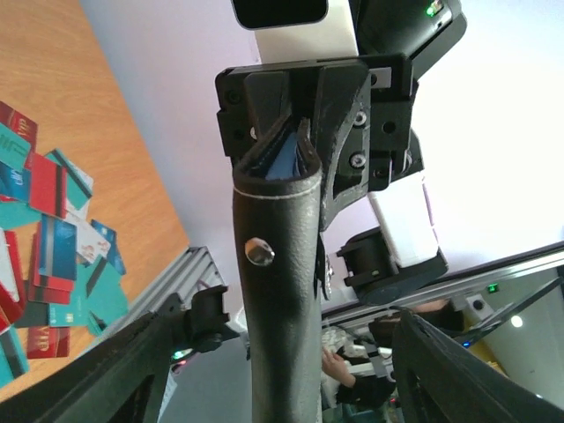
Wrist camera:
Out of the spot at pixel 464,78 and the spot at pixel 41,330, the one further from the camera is the spot at pixel 464,78.
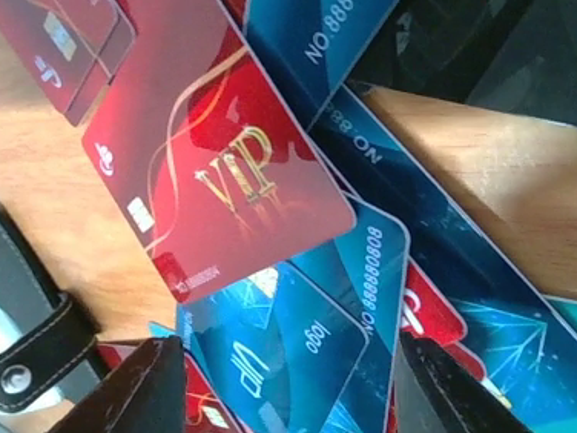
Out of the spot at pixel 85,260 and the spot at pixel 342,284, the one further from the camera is the spot at pixel 85,260.
